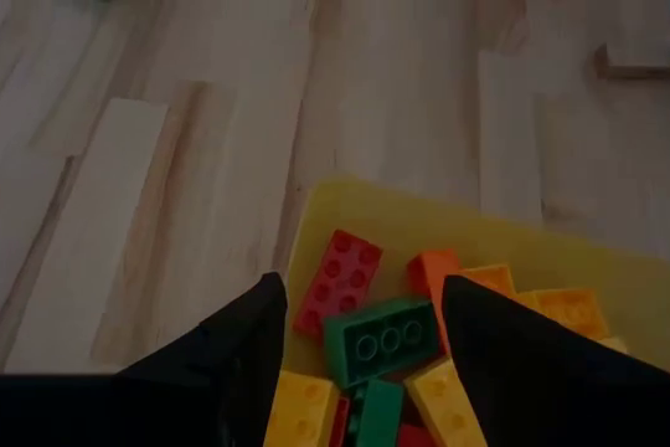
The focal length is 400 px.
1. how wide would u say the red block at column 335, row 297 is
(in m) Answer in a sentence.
For the red block at column 335, row 297, the width is 0.03 meters.
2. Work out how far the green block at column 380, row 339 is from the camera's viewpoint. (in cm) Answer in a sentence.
The green block at column 380, row 339 has a depth from the camera of 21 centimeters.
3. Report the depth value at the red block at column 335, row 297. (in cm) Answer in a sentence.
The red block at column 335, row 297 has a depth from the camera of 23 centimeters.
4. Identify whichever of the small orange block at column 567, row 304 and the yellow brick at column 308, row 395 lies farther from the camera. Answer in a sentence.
Ranking the small orange block at column 567, row 304 and the yellow brick at column 308, row 395 by depth, the farther comes out as the small orange block.
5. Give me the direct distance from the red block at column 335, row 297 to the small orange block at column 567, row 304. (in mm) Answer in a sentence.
In the real scene, the red block at column 335, row 297 and the small orange block at column 567, row 304 are separated by 134 millimeters, point to point.
